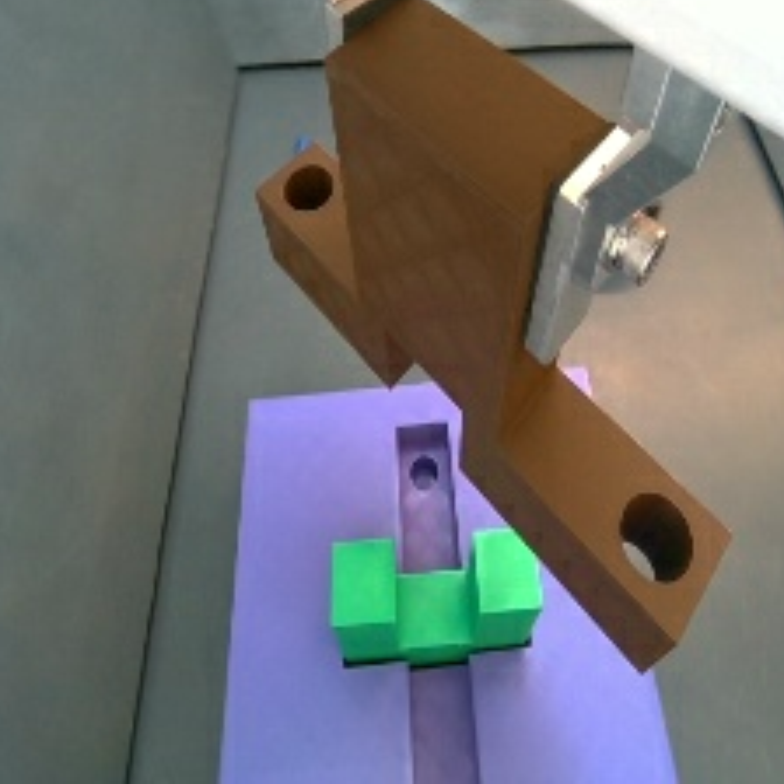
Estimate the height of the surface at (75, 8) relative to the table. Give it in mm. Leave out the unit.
120
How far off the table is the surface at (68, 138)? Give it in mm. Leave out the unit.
101
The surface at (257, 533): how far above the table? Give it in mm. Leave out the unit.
54
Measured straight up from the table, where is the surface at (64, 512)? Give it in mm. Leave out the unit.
57
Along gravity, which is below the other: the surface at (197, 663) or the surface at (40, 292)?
surface at (197, 663)
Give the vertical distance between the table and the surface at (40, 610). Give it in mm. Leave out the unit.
57
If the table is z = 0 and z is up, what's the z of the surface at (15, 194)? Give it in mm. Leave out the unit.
114
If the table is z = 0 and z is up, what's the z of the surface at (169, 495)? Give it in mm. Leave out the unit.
0
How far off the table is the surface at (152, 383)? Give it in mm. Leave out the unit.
28
